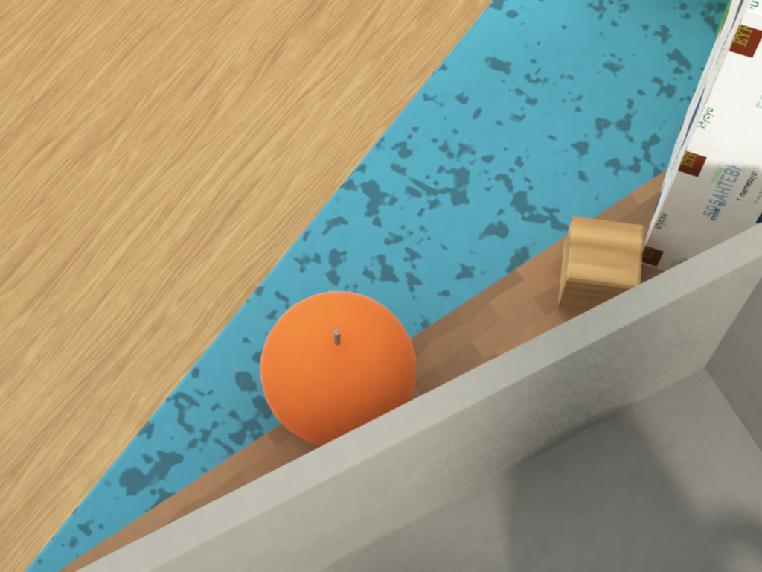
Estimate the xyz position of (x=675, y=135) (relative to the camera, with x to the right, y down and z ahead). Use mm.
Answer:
(136, -70, 633)

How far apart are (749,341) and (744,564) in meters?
0.09

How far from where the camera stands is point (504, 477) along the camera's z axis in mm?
559

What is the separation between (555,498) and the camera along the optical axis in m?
0.56

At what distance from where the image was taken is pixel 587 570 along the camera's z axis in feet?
1.78

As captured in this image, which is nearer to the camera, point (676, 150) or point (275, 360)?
point (275, 360)

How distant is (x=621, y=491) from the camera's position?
1.828 feet

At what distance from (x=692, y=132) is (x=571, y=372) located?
10.7cm

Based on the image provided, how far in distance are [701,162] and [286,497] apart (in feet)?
0.68

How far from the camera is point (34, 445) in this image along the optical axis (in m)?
1.52

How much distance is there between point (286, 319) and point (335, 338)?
1.16 inches

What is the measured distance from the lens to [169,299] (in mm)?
1597

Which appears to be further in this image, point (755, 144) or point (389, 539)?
point (389, 539)

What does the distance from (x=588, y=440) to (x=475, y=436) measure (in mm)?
97

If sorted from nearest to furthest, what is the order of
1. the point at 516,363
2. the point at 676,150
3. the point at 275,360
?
1. the point at 516,363
2. the point at 275,360
3. the point at 676,150

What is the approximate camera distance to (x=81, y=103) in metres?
1.71

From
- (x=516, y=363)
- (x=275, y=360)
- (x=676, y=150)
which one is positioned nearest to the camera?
(x=516, y=363)

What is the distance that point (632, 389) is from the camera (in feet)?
1.79

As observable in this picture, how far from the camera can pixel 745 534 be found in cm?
55.0

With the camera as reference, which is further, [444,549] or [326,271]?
[326,271]

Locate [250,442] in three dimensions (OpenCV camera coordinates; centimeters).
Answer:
(-5.4, 6.5, 56.9)

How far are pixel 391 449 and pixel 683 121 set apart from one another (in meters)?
0.25

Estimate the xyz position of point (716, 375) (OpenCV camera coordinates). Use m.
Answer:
(0.140, 0.038, 0.573)
